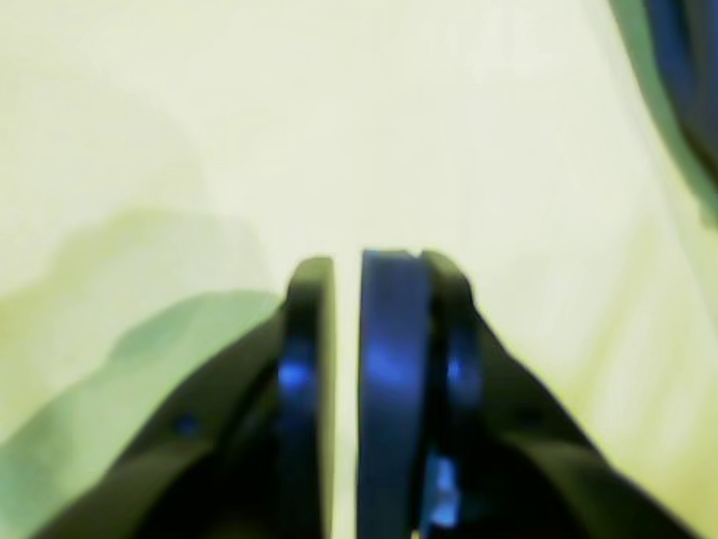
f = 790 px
Please compute the straight-line distance between the surface at (599,306) and the surface at (377,241).
Answer:
6.4 cm.
How far apart are the surface at (271,75) and the surface at (425,284) in real space, point to point?
Answer:
7.2 cm.
Looking at this photo, would you say the surface at (599,306) is nearer to the camera than the surface at (271,75)?
Answer:
Nope.
